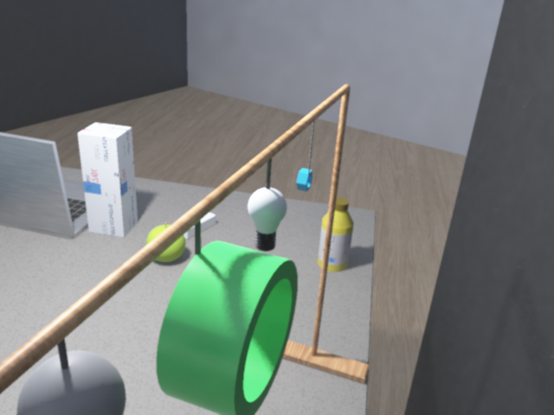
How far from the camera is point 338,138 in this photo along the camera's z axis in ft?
2.001

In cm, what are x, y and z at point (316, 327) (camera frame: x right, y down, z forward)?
(5.6, 16.9, 73.6)

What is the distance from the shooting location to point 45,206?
1000mm

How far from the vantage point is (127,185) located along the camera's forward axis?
1029mm

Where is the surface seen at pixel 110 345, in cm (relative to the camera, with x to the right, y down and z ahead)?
(-24.4, 20.2, 77.5)

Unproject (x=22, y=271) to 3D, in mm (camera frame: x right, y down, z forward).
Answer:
(-442, 111, 927)

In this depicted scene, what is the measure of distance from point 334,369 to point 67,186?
0.778 metres

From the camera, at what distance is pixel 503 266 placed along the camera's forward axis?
76.1 centimetres

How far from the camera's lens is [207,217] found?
43.08 inches

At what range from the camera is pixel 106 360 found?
0.752 ft

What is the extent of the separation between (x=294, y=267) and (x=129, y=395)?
459 mm

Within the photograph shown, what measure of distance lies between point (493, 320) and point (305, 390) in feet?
0.987

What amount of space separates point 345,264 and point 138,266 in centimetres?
77.0

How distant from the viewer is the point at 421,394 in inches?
50.17

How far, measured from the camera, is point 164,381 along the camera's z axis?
0.297m

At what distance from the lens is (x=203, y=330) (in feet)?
0.923

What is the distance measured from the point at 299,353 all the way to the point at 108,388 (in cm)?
57.4
